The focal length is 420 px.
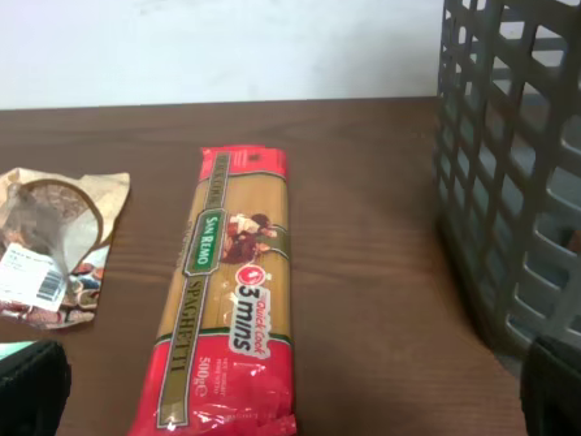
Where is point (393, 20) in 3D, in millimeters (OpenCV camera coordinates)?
(130, -252, 541)

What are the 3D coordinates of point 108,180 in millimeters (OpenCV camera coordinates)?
(-192, -40, 434)

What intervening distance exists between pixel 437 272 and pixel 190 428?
0.711 ft

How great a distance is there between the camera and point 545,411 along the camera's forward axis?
0.070 meters

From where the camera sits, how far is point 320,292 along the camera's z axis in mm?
323

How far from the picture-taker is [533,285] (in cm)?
21.5

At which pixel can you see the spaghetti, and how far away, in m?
(233, 311), 0.267 m

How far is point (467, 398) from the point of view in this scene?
256mm

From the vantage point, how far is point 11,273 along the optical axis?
0.295m

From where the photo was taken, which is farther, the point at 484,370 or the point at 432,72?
the point at 432,72

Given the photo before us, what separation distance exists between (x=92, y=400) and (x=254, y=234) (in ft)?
0.508

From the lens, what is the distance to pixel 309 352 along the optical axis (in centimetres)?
28.2

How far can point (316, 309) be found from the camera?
1.018 feet

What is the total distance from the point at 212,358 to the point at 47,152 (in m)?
0.406

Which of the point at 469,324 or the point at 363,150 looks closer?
the point at 469,324

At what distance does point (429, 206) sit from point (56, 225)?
0.338 meters

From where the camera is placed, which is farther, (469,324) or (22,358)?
(469,324)

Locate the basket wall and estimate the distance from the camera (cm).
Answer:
[553,150], 17.8 cm

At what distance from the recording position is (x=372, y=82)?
0.593 meters
